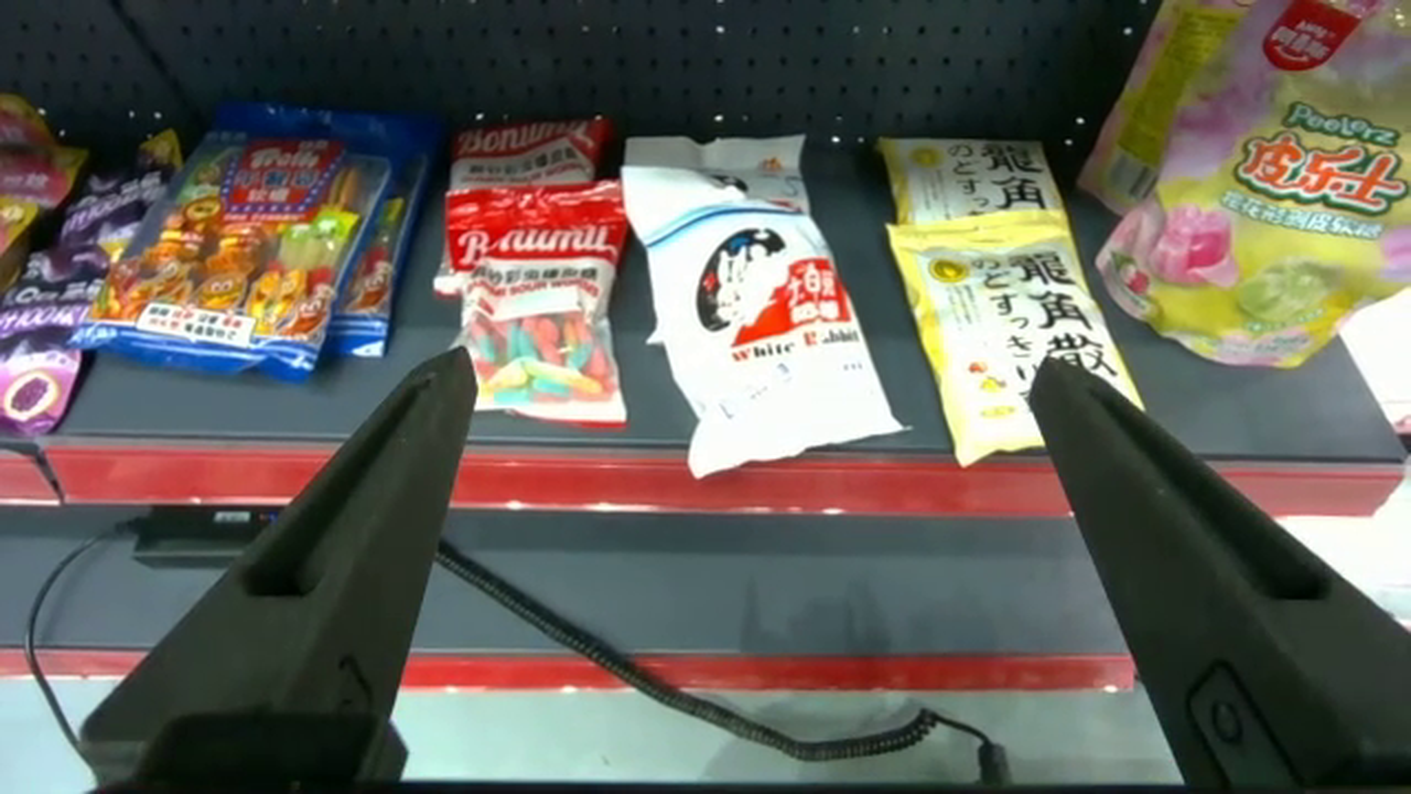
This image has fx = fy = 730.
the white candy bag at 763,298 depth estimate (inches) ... 17.7
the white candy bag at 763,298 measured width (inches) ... 4.6
